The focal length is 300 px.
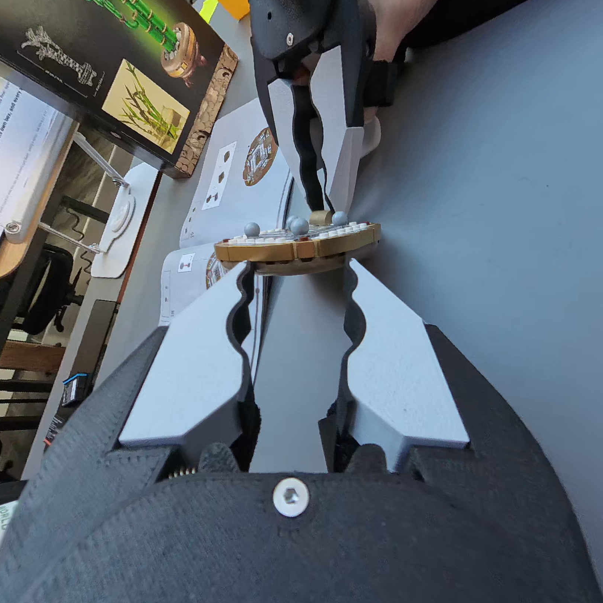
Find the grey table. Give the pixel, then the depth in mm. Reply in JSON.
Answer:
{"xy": [522, 280], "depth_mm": 152}

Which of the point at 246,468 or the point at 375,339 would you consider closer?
the point at 375,339

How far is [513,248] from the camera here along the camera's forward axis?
0.157 m

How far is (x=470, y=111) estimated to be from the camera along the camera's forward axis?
0.623ft

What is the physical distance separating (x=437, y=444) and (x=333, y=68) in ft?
0.629

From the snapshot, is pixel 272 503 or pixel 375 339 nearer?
pixel 272 503

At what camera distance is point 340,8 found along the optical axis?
0.150 metres

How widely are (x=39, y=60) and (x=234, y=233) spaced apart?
0.252 meters

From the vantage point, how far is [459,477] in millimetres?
58

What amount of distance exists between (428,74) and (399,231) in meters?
0.126

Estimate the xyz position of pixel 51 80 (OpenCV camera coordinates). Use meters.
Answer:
(-0.254, -0.225, 0.293)

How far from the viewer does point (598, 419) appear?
0.125 meters

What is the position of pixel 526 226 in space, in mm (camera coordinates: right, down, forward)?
(118, -40, 156)

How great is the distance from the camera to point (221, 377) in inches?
3.03

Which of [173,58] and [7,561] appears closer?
[7,561]

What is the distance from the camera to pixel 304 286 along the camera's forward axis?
238 mm

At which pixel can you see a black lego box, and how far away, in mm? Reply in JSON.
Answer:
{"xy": [98, 49], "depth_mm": 310}

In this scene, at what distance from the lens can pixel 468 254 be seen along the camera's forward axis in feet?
0.557

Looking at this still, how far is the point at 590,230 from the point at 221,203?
31.6cm
